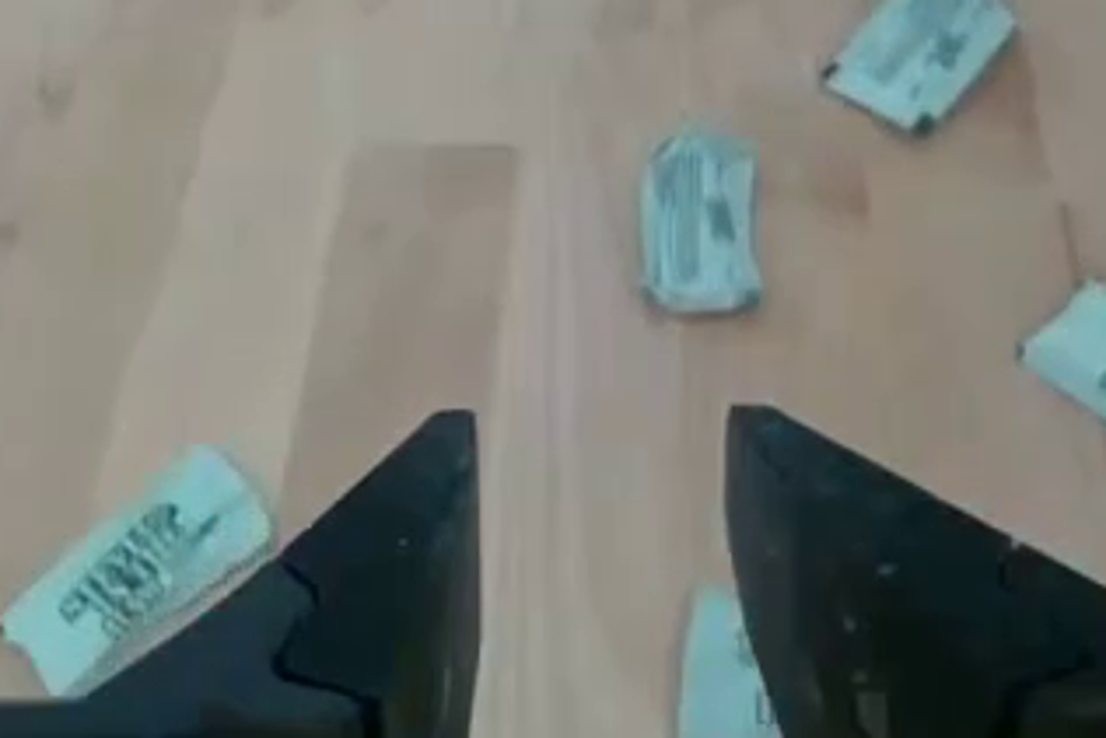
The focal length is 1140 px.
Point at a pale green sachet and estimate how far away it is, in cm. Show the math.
Location: (166, 550)
Edge pixels: (31, 659), (247, 482)
Apparent span = √((247 − 31)² + (659 − 482)²) = 279 px
Actual span ≈ 6.0 cm
Depth = focal length × actual span ÷ apparent span = 1140 × 6.0 ÷ 279 = 24.5 cm
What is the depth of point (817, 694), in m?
0.083
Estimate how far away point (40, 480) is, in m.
0.280
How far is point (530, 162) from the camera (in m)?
0.317
